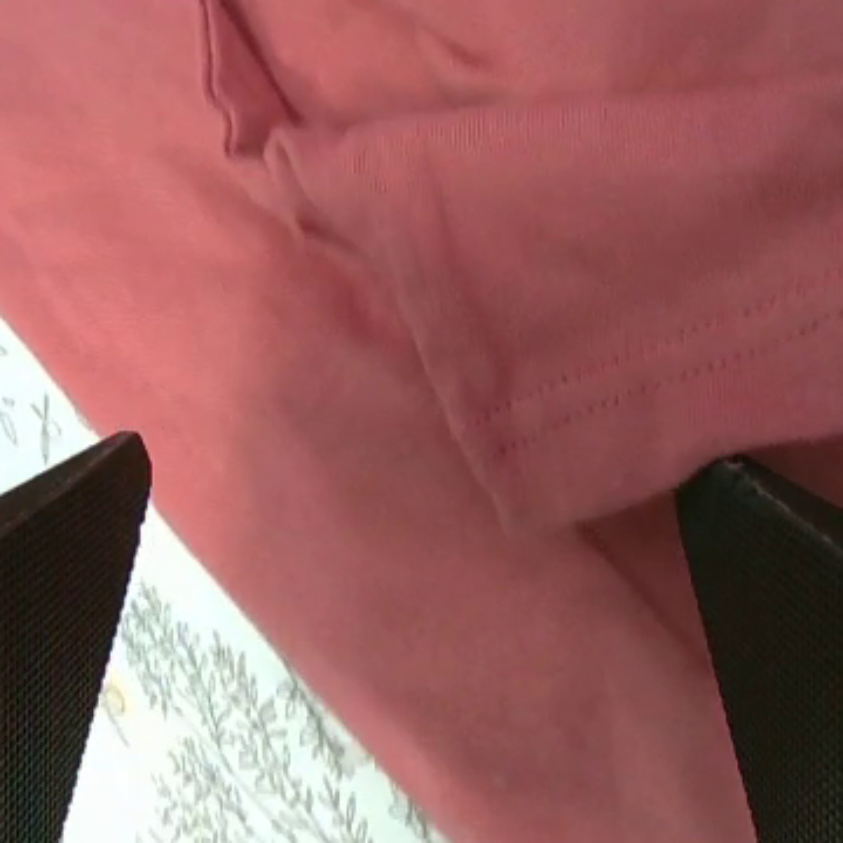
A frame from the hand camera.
Quick one: fingertip distance to the folded sleeve hem located at 652,347? In cm, please. Answer in JSON.
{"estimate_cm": 4.2}

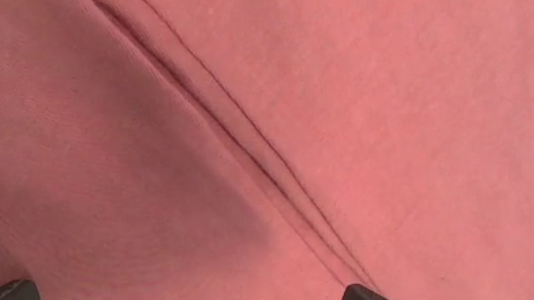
Quick one: fingertip distance to the cloth located at 215,172? In cm, please. Answer in JSON.
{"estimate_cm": 4.0}

